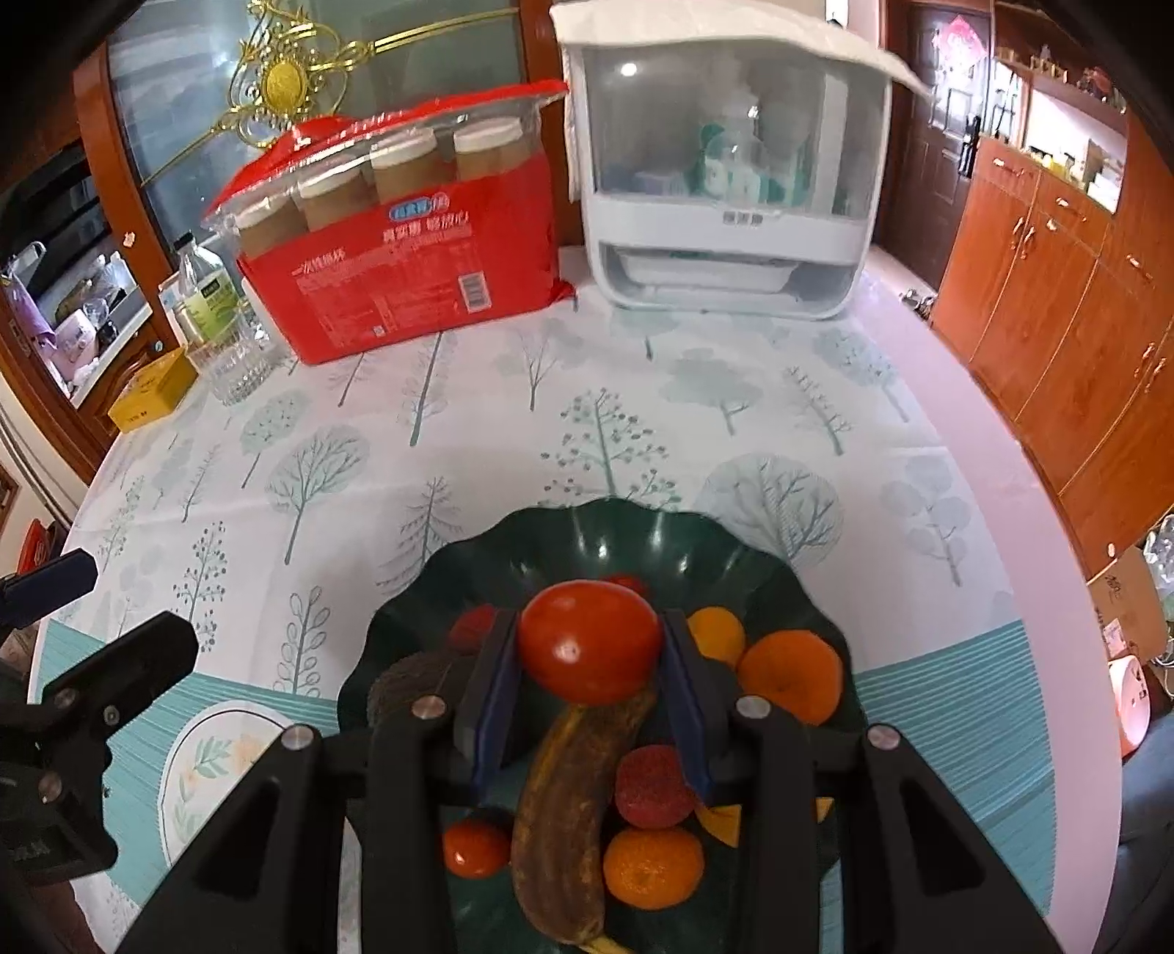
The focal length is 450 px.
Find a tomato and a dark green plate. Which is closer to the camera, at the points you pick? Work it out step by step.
Tomato: pixel (588, 637), depth ≈ 10.3 cm
Dark green plate: pixel (690, 564), depth ≈ 21.6 cm
Comparison: 10.3 < 21.6
Closer: tomato
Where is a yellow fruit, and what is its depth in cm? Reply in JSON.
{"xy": [719, 634], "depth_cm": 17.9}
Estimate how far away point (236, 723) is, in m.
0.188
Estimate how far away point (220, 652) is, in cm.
21.6
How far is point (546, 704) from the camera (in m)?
0.189
